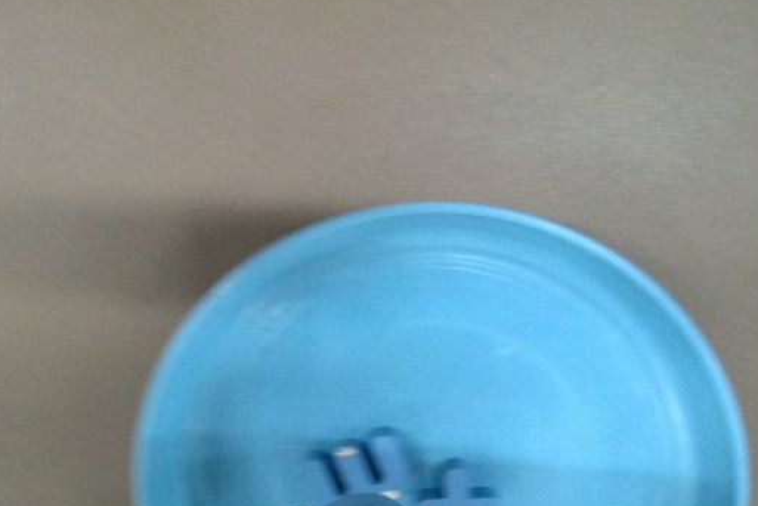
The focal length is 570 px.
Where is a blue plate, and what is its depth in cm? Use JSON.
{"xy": [528, 360], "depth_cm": 19.3}
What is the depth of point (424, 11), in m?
0.173
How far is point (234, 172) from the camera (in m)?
0.188
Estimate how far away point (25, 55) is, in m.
0.183
